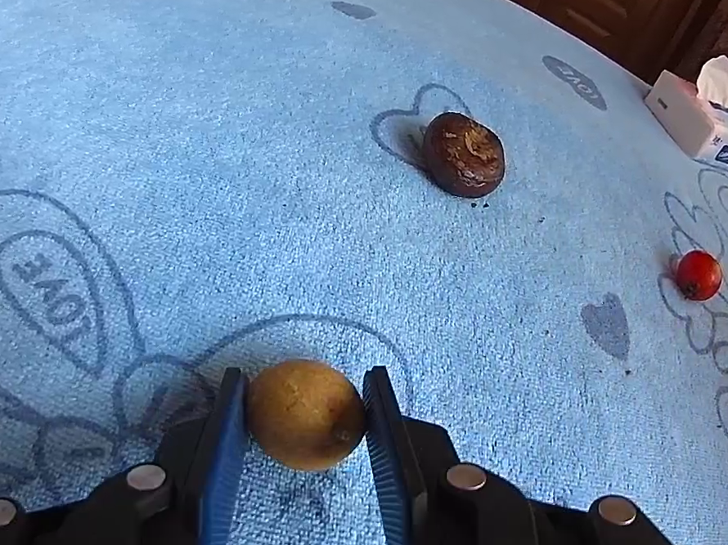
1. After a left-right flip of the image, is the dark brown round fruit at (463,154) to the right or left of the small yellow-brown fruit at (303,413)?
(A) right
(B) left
B
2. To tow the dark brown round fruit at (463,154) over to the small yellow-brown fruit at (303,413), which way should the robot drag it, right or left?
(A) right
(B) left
B
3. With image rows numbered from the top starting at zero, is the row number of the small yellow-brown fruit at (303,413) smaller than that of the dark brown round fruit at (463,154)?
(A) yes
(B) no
B
